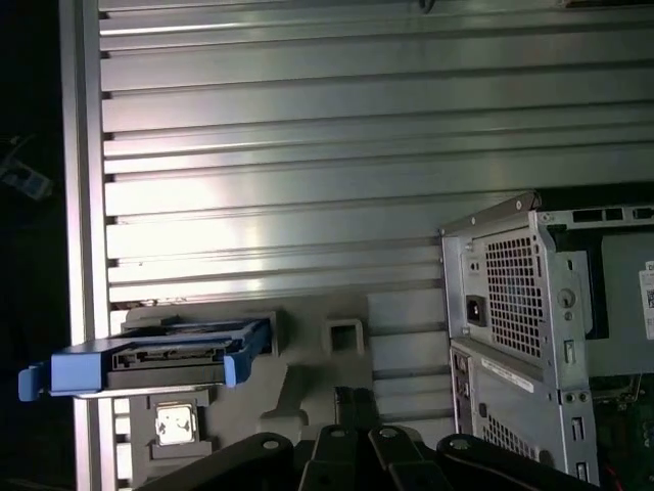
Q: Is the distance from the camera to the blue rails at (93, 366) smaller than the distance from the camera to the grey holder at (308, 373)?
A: Yes.
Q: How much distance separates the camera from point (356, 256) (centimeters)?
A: 37.5 cm.
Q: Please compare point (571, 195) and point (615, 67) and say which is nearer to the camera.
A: Point (571, 195).
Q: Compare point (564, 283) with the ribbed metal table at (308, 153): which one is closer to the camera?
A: Point (564, 283).
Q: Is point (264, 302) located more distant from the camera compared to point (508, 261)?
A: Yes.
